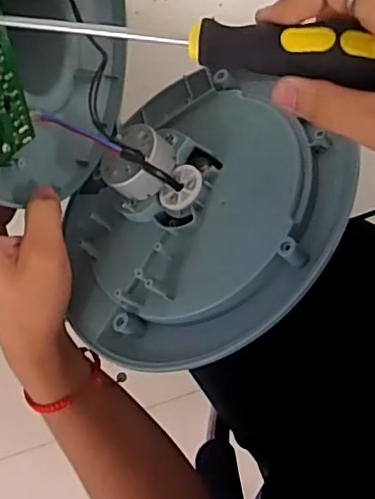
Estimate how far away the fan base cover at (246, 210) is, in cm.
37.7
